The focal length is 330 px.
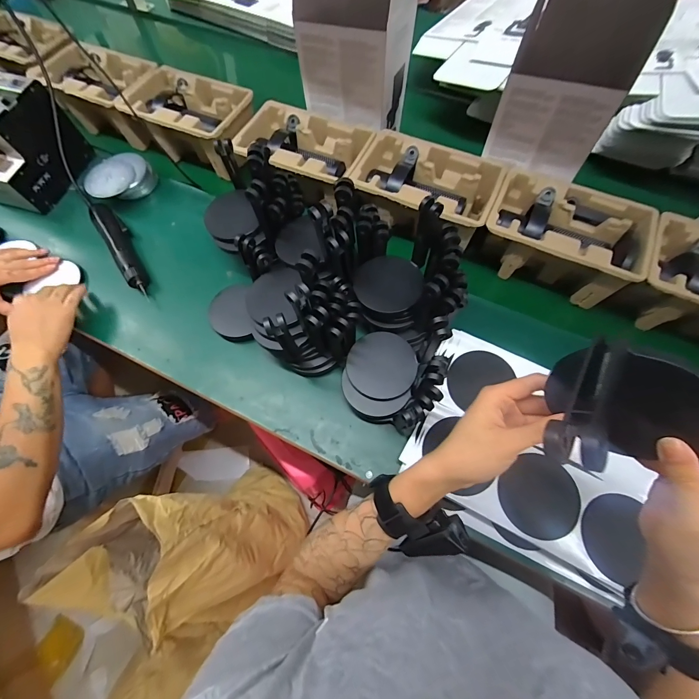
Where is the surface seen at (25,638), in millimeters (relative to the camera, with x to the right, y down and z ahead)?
(-918, 818, 947)

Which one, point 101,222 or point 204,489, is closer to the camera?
point 101,222

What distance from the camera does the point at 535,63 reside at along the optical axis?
0.459 metres

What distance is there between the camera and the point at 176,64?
1.057m

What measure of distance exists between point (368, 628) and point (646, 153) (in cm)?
86.9

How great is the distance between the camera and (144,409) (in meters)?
0.763

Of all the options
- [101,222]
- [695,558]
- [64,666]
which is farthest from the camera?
[64,666]

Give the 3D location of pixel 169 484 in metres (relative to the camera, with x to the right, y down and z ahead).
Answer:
(-0.556, 0.415, 1.031)

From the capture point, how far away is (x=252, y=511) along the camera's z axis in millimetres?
838

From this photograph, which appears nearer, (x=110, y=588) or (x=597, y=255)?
(x=597, y=255)

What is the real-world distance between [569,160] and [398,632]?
24.34 inches

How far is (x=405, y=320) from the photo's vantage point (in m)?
0.482

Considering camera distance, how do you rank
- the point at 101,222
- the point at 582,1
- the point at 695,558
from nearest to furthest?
the point at 695,558
the point at 582,1
the point at 101,222

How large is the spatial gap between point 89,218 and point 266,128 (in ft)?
1.205

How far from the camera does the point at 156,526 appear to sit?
0.598 meters

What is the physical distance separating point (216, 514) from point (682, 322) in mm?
915

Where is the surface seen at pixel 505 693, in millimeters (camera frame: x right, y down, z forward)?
(100, 222, 215)

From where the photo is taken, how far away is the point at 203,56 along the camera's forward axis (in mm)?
1030

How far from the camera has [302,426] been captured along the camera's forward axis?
495mm

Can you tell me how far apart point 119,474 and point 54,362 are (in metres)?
0.328

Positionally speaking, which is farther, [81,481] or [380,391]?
[81,481]

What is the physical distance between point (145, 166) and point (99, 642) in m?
1.276

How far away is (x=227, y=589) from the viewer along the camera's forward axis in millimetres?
740
